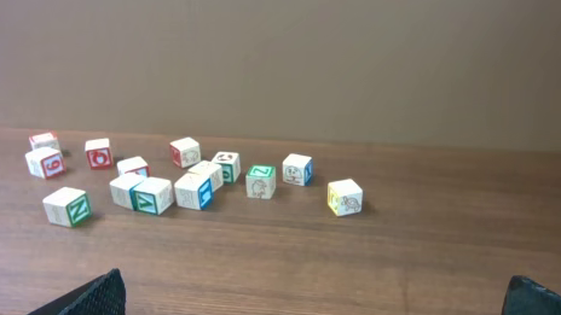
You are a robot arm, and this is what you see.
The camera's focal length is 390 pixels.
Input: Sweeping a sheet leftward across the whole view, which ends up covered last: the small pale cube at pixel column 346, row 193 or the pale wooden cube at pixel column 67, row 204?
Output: the pale wooden cube
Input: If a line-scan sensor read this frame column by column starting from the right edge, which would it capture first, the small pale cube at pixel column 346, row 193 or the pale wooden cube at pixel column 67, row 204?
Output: the small pale cube
